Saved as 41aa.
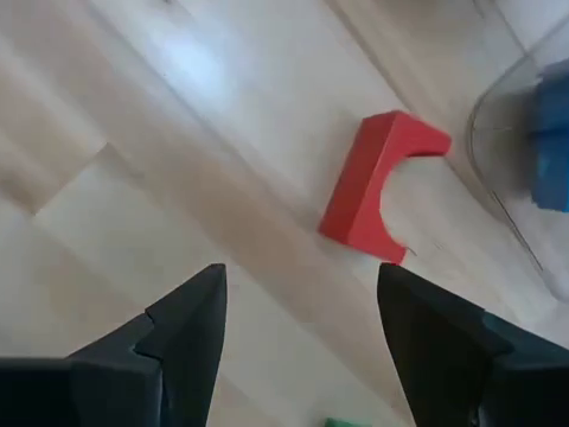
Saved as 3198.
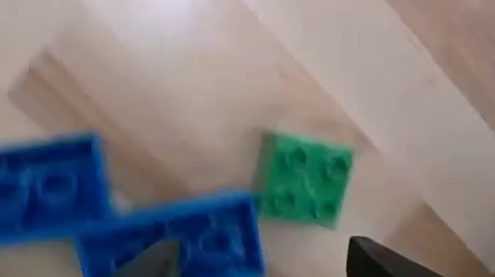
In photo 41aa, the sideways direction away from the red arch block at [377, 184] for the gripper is left.
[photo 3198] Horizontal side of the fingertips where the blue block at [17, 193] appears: left
